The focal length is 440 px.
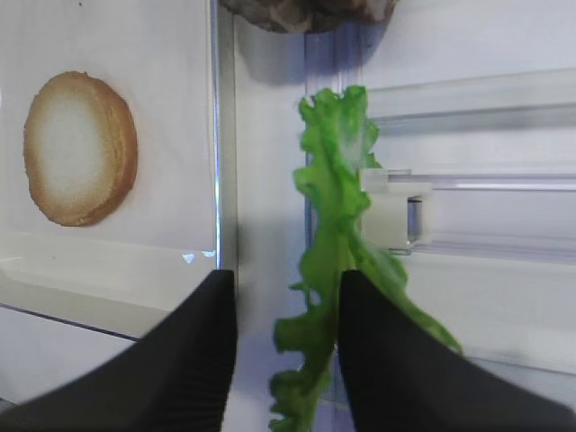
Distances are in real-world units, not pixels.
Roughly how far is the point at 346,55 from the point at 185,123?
0.328ft

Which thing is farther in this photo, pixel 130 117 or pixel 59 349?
pixel 59 349

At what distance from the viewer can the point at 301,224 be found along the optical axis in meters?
0.222

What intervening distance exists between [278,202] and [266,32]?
3.40 inches

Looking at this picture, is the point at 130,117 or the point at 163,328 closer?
the point at 163,328

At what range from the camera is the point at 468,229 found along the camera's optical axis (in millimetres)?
184

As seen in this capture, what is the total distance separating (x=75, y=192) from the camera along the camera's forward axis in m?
0.275

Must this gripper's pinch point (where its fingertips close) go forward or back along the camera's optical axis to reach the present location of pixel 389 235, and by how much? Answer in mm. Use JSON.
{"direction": "forward", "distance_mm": 32}

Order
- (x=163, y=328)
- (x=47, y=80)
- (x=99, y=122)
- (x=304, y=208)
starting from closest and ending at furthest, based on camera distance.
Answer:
(x=163, y=328)
(x=304, y=208)
(x=99, y=122)
(x=47, y=80)

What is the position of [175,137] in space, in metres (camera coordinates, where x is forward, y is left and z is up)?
(0.255, 0.067, 0.038)

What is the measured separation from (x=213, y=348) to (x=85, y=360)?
0.269 meters

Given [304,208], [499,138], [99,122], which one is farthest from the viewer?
[99,122]

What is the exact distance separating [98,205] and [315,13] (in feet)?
0.582

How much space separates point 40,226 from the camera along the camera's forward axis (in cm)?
32.4

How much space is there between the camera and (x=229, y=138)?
0.775ft

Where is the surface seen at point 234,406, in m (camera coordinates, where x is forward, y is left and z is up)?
(0.251, 0.032, -0.116)

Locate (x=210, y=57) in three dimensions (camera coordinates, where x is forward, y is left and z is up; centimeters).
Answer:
(23.9, 4.3, 7.9)

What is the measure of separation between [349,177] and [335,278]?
0.024 metres

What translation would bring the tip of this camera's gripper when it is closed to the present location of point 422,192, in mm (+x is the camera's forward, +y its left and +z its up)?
(60, -55, 29)

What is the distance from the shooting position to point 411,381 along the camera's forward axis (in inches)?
2.62

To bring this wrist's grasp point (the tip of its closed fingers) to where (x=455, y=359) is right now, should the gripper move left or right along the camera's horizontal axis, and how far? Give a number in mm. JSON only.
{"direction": "right", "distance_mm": 29}

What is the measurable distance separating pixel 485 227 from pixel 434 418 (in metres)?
0.142

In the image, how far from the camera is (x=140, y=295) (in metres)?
0.280

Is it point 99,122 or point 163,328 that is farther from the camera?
point 99,122

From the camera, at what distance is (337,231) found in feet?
0.337

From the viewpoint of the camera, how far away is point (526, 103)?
171 mm

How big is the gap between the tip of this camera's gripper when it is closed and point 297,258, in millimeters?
103
